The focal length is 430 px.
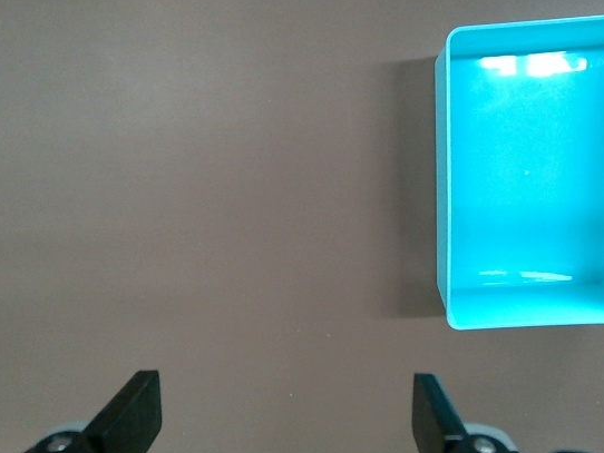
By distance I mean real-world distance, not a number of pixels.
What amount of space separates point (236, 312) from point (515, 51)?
489 millimetres

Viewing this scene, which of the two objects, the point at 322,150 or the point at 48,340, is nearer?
the point at 322,150

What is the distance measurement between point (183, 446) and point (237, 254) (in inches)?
12.79

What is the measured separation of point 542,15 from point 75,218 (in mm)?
650

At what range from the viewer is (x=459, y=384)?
601mm

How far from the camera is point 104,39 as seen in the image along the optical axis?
54.7 cm

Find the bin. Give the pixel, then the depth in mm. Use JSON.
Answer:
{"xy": [551, 180], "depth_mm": 527}

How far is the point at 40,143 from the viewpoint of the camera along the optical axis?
584mm

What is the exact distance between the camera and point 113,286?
619mm

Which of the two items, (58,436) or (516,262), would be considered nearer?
(58,436)

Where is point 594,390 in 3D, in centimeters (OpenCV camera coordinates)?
(41.1, 23.0, 58.3)

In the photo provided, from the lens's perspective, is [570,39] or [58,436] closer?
[58,436]

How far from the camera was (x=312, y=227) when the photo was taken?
1.880ft

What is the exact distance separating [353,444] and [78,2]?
0.707 meters

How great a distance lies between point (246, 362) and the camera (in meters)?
0.625

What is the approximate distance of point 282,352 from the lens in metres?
0.616

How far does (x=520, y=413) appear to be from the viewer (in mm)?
601

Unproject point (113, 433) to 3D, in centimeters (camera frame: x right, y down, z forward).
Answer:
(-5.1, 5.6, 11.8)
